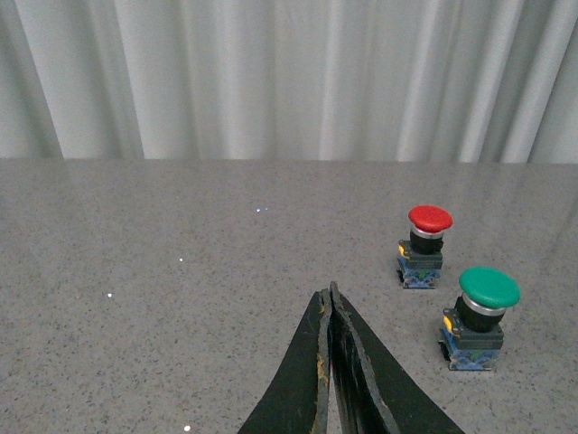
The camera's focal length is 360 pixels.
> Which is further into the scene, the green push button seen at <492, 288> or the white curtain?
white curtain
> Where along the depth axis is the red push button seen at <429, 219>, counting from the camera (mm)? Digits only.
320
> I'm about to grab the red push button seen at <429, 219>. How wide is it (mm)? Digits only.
37
